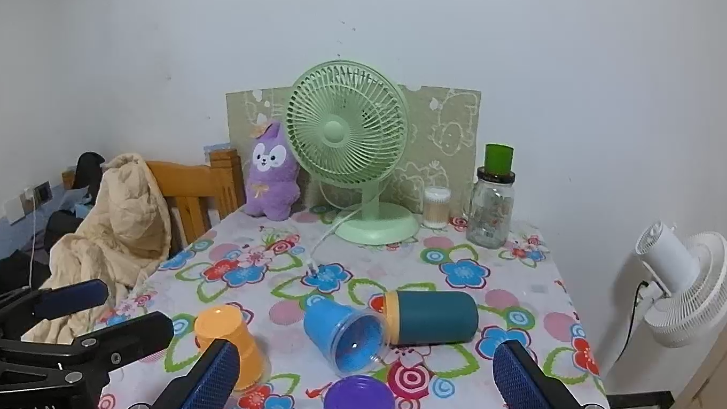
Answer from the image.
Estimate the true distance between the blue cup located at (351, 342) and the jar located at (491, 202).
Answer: Approximately 0.360 metres
